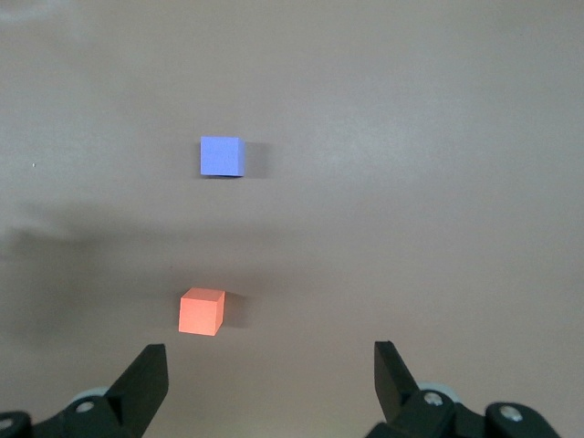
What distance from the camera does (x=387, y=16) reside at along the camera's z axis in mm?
572

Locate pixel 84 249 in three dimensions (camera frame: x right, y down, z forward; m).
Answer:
(-0.385, 0.053, 0.643)

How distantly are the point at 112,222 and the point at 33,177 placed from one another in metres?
0.16

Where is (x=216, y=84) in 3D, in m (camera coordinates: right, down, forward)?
(-0.132, -0.231, 0.597)

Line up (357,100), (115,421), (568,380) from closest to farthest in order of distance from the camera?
(115,421) → (357,100) → (568,380)

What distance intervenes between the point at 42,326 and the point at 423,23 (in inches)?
34.29

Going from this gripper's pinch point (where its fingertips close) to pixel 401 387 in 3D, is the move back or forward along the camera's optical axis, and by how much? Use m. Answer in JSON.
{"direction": "back", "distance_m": 0.049}

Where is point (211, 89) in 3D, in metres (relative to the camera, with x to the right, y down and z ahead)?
(-0.141, -0.222, 0.599)

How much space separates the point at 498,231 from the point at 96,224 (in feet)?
2.34

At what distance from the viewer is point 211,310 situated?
58.5 cm

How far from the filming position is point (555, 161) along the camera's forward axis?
1.926 ft

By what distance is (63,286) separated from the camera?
2.144ft

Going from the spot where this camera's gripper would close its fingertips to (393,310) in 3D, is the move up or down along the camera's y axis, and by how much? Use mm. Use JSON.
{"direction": "down", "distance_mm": 102}

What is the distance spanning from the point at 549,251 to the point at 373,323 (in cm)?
32.8

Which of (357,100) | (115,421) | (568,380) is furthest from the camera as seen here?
(568,380)

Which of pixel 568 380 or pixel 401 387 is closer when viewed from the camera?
pixel 401 387

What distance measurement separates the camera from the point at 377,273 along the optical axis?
0.62 metres

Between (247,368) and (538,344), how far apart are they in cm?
52.8

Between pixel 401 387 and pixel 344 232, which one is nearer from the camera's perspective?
pixel 401 387

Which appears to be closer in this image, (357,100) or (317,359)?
(357,100)

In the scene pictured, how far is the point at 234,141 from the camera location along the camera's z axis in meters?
0.55

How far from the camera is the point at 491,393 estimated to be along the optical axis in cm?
64.1

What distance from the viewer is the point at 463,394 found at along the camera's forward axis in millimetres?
643

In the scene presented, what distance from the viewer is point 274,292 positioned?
63.7cm

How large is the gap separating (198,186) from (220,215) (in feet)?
0.21

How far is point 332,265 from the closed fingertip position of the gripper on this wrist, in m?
0.47

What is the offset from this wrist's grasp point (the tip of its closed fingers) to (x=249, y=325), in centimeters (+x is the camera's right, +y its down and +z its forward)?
(-7.1, 13.2, 48.3)
